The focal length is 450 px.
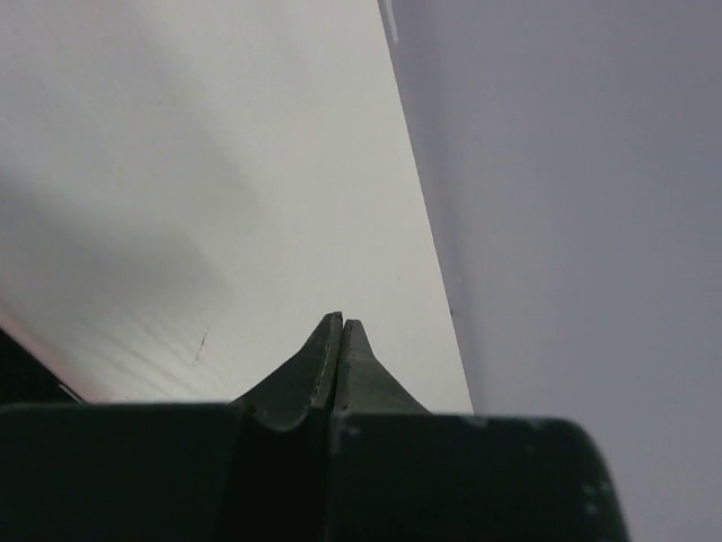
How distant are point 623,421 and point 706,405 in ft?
0.357

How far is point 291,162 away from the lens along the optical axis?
0.731 ft

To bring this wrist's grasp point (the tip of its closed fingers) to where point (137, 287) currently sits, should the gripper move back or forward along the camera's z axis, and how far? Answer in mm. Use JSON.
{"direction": "forward", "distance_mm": 21}

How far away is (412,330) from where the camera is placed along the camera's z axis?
1.328ft

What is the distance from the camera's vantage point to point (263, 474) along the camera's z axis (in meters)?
0.045

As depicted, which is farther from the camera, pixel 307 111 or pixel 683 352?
pixel 683 352

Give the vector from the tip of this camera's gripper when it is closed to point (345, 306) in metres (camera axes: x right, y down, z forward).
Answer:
(-0.004, 0.003, 0.151)

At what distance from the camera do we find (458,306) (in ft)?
1.551

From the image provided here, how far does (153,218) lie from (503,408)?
1.864 ft

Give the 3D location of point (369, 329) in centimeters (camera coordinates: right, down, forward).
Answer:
(0.8, 4.0, 33.7)

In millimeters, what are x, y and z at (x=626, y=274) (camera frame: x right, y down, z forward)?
(189, -1, 310)

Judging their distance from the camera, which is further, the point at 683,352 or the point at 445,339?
the point at 445,339

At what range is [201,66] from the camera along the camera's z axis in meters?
0.169

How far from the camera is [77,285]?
5.98 inches

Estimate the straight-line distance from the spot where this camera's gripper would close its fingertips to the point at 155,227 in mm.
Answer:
85

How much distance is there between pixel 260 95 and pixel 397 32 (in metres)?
0.113

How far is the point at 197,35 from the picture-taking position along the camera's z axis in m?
0.165

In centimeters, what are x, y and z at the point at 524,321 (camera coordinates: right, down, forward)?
(15.9, 4.3, 42.5)

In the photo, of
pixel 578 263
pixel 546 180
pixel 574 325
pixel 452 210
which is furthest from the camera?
pixel 574 325

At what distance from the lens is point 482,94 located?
0.866 feet

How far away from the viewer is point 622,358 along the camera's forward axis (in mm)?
386

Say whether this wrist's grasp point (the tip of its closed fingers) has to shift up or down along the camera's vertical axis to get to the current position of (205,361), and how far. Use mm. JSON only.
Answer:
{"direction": "down", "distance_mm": 23}

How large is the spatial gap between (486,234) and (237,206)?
0.223 metres

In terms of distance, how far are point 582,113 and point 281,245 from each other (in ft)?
0.584

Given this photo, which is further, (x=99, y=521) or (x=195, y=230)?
(x=195, y=230)

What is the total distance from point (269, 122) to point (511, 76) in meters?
0.139

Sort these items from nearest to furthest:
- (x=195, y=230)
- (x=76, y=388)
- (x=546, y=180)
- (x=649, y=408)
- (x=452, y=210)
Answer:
(x=76, y=388)
(x=195, y=230)
(x=546, y=180)
(x=452, y=210)
(x=649, y=408)
